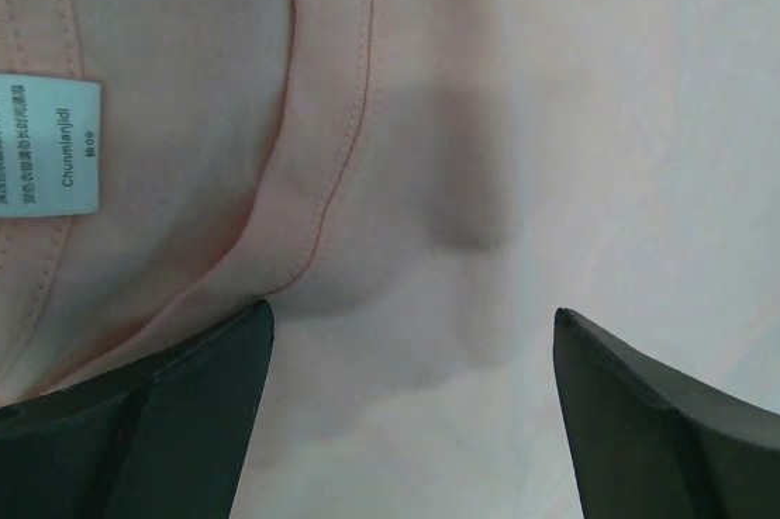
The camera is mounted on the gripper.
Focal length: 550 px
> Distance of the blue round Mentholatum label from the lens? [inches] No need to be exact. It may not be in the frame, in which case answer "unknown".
unknown
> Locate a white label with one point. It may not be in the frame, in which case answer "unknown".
[40, 144]
